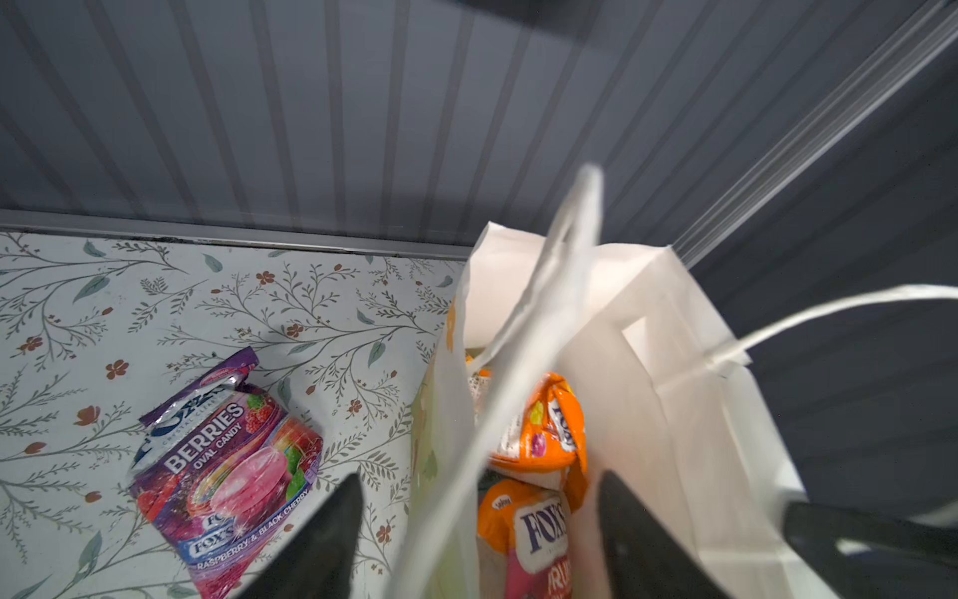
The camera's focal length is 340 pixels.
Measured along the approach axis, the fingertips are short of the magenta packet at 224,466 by 11.3cm.
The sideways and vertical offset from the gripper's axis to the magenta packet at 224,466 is 18.9cm left and 12.9cm down.
